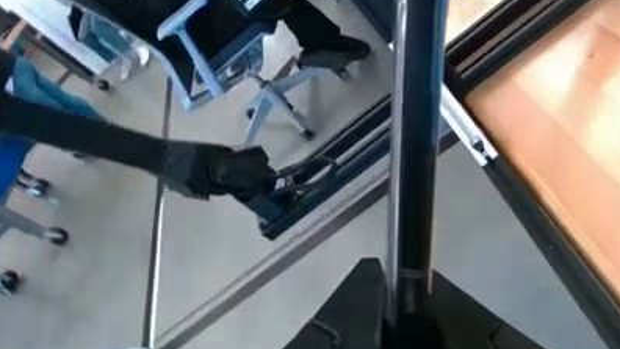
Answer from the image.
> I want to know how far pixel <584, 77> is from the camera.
Roughly 45.6 centimetres.
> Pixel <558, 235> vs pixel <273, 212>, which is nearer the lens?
Pixel <558, 235> is closer.
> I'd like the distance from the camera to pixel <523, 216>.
Depth: 41.6 centimetres.
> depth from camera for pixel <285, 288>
190.5 centimetres from the camera.
